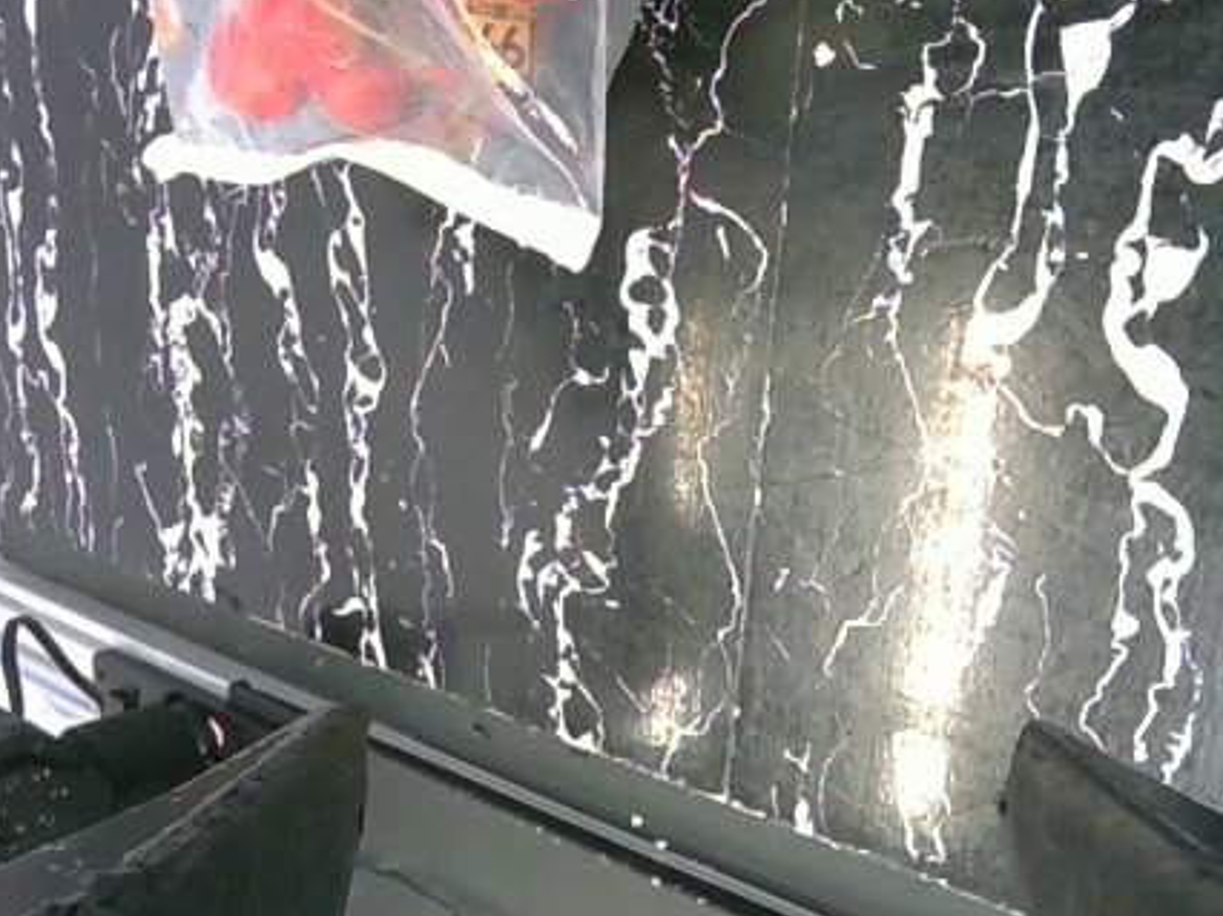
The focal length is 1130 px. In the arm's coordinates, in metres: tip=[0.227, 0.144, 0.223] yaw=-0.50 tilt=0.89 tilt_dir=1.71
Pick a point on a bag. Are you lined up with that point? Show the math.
Bag: at (429, 35)
Where the gripper would land if it went straight down: (1127, 535)
Offset right in the image ≈ -0.189 m
Offset up in the image ≈ 0.145 m
Image right, in the arm's axes = (cos(yaw), sin(yaw)) = (cos(-0.50), sin(-0.50)) = (0.878, -0.479)
Image up, in the arm's axes = (-sin(yaw), cos(yaw)) = (0.479, 0.878)
Move = offset right · image right + offset up · image up = -0.189 · (0.878, -0.479) + 0.145 · (0.479, 0.878) = (-0.096, 0.218) m
New position = tip + move = (0.227, 0.144) + (-0.096, 0.218) = (0.131, 0.362) m
Distance to move = √((-0.096)² + 0.218²) = 0.238 m
Lined up (within 0.02 m)? 0.238 ≥ 0.02, so no
